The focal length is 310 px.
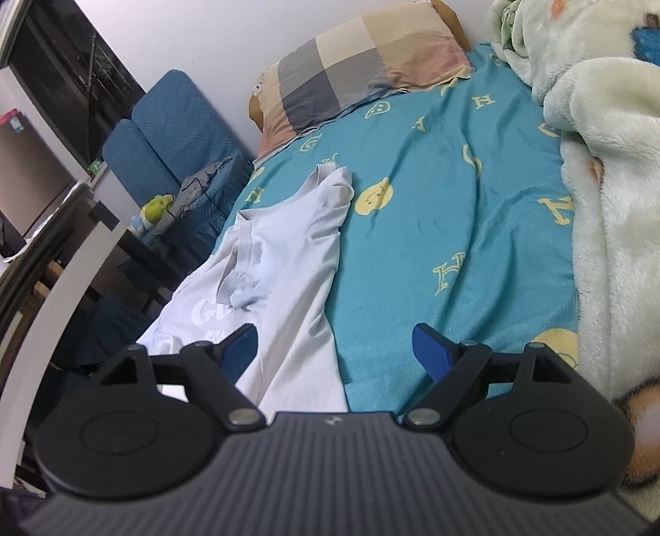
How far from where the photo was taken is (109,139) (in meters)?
1.161

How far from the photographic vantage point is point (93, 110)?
1.204 m

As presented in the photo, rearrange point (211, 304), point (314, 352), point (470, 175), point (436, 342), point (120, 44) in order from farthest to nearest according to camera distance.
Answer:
1. point (120, 44)
2. point (211, 304)
3. point (470, 175)
4. point (314, 352)
5. point (436, 342)

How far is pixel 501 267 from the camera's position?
260 millimetres

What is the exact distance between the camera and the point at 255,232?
505mm

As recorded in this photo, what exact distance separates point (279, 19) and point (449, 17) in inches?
24.29

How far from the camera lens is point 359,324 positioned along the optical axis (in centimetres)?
30.9

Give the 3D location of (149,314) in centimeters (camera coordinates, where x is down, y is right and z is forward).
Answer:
(28.3, -95.2, 134.9)

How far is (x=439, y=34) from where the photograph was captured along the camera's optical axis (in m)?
0.638

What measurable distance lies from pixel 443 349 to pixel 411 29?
2.944ft

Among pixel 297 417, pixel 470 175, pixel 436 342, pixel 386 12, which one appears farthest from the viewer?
pixel 386 12

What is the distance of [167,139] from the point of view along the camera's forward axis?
1.197m

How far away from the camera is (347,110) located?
764mm

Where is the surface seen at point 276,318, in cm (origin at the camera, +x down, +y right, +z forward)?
(6.7, -6.6, 33.4)

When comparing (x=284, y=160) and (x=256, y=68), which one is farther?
(x=256, y=68)

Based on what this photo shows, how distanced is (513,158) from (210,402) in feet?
1.358

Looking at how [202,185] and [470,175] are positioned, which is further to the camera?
[202,185]

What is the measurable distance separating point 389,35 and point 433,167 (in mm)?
572

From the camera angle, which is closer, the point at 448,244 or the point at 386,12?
the point at 448,244

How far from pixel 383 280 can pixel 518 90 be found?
0.435 m

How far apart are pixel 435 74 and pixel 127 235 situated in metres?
0.981

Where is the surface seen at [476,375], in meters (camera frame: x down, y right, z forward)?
(0.031, 0.038, 0.072)

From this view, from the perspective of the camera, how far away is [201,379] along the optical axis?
0.070 meters
